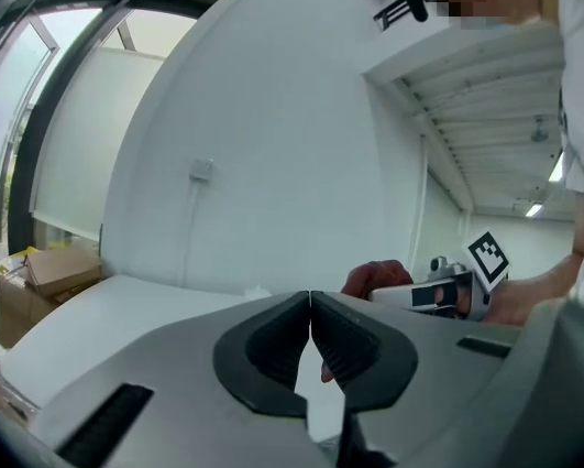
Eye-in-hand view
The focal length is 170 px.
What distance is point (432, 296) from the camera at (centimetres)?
14.3
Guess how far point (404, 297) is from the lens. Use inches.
6.2
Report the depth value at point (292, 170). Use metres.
0.807
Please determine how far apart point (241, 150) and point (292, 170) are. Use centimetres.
26.9
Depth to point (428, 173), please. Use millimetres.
1925
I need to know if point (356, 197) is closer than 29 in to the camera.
no
